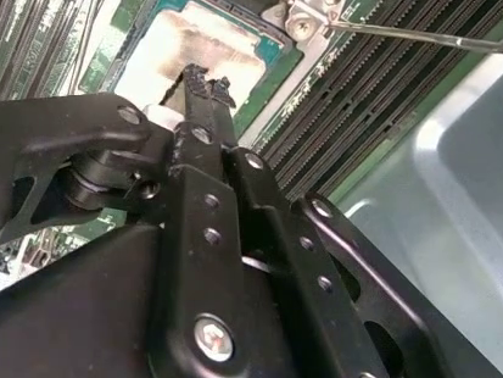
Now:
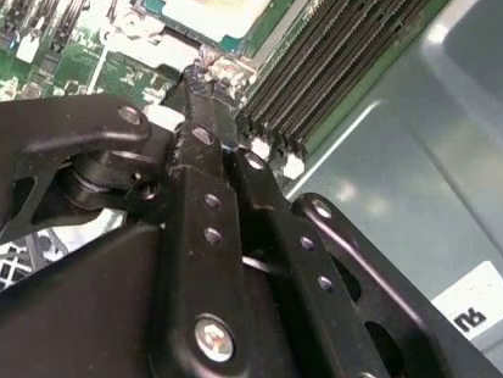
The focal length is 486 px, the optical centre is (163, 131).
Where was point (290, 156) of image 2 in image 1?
hidden
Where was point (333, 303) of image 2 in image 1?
on the gripper
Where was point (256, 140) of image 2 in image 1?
hidden
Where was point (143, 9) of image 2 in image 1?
hidden
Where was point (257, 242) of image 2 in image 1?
on the gripper
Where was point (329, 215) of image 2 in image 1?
on the gripper
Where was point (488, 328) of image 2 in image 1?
out of view
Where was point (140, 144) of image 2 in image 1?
on the gripper
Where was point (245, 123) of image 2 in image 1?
hidden
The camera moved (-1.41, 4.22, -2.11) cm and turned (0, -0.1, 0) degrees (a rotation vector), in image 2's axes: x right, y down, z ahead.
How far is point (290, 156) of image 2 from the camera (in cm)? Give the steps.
Match in image 1: hidden, so can't triangulate
Depth by eye ≈ 23.4 cm
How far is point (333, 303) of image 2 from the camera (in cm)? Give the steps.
Match in image 1: it moves with the camera, so can't triangulate
Depth by eye ≈ 8.1 cm
